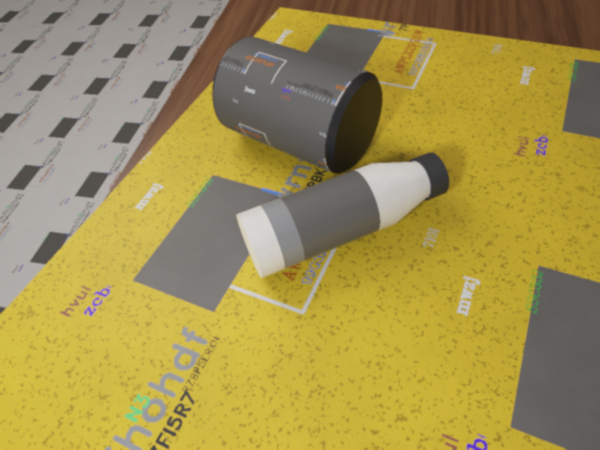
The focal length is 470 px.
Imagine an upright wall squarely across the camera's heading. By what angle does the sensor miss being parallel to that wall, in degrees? 51 deg.
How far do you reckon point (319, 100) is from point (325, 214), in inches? 3.1 inches.
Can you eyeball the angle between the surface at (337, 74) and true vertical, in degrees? 89 deg.
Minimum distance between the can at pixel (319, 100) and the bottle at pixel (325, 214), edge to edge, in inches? 0.6 inches.
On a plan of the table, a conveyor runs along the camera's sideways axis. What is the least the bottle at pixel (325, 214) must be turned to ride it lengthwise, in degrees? 23 deg.
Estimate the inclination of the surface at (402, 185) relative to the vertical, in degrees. 51 deg.
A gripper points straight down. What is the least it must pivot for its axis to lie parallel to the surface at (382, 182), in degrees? 71 deg.
